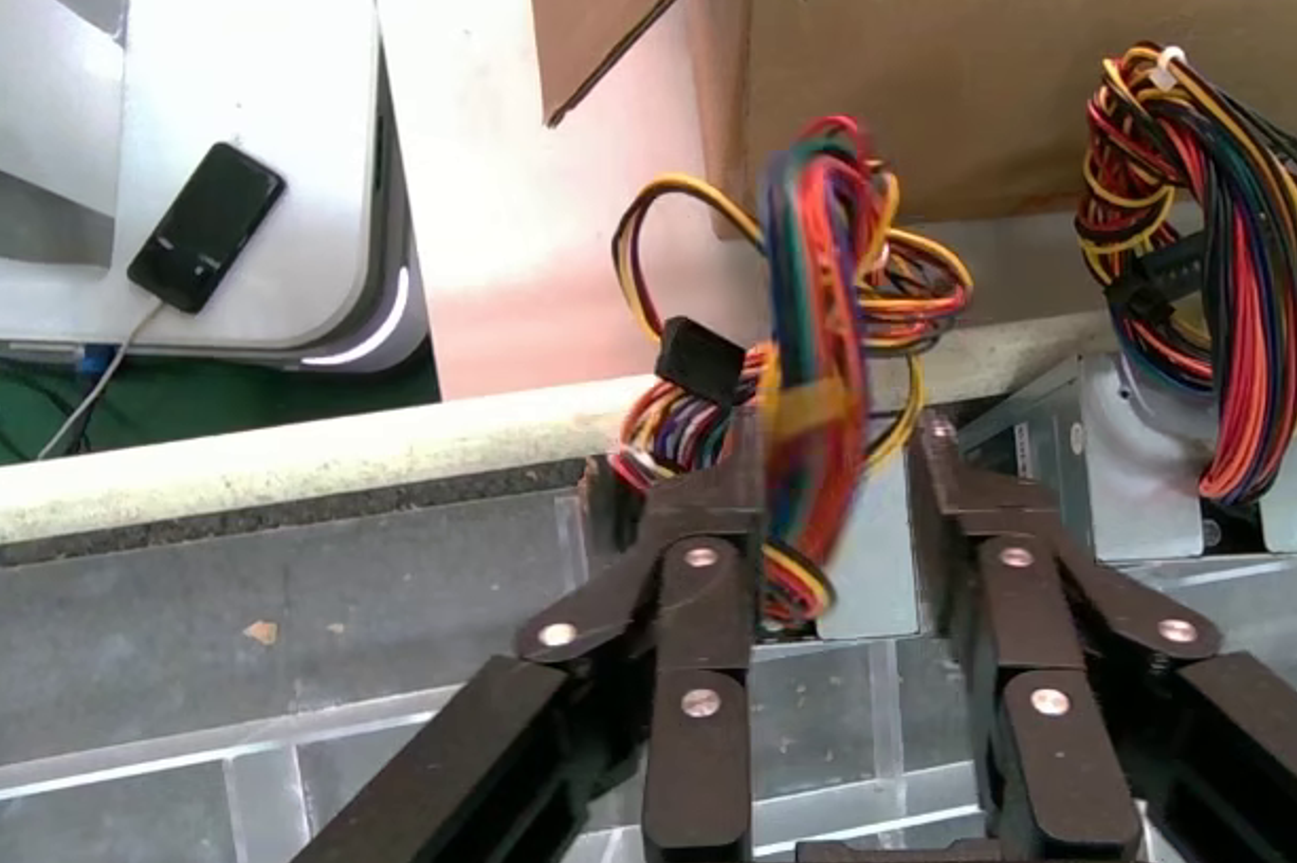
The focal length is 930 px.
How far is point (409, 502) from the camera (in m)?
0.416
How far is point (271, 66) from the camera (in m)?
0.920
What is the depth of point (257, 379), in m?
1.070
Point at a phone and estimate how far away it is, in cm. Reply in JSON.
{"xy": [204, 225], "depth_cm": 90.7}
